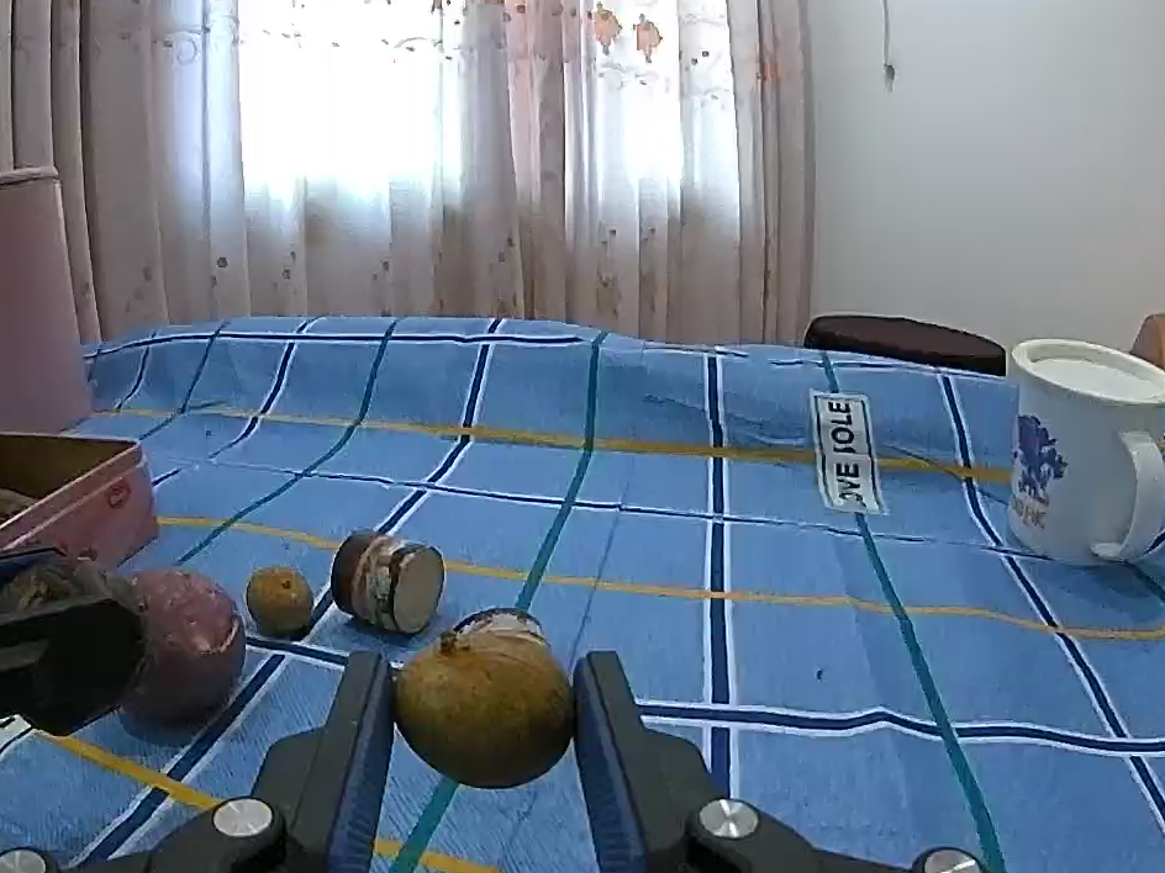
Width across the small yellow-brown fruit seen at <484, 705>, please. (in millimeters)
26
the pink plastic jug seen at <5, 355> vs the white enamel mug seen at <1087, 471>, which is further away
pink plastic jug
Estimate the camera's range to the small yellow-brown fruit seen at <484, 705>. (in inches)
4.3
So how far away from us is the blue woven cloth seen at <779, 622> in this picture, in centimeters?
26.8
